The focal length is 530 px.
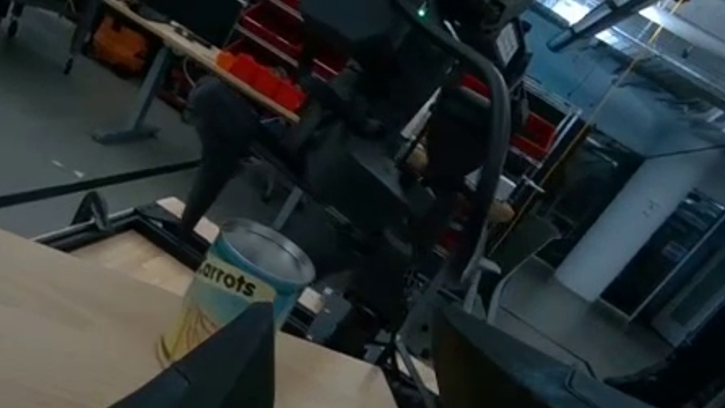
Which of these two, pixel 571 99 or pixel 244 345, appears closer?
pixel 244 345

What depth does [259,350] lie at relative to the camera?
81mm

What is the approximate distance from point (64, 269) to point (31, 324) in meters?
0.073

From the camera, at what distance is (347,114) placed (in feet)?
1.076

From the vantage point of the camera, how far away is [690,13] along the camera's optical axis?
3.879 meters

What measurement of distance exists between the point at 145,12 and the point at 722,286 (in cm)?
510.2

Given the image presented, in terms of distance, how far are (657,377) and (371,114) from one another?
552mm

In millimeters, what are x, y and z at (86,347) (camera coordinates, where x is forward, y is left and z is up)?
(305, 170, -88)

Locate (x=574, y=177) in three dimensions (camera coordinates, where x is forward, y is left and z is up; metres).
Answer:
(4.827, -1.850, 0.219)

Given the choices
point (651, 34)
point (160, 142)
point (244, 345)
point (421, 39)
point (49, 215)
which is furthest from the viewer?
point (651, 34)

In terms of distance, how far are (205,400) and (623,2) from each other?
4.168 metres

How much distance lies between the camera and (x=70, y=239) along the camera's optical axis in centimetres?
64.2

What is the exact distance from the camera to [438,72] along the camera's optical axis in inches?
13.31

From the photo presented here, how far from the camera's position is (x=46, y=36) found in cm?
459.0

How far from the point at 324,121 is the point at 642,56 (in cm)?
495.8

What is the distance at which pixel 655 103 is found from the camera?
183.39 inches

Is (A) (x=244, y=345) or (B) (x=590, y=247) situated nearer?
(A) (x=244, y=345)

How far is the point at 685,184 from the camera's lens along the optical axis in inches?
184.01

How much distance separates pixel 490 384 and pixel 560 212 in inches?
201.41

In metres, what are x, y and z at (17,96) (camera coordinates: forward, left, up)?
(3.151, 2.166, 0.678)

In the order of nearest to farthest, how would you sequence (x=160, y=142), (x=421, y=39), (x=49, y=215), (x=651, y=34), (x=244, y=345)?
1. (x=244, y=345)
2. (x=421, y=39)
3. (x=49, y=215)
4. (x=160, y=142)
5. (x=651, y=34)

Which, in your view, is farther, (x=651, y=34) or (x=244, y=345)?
(x=651, y=34)

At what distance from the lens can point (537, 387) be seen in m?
0.071
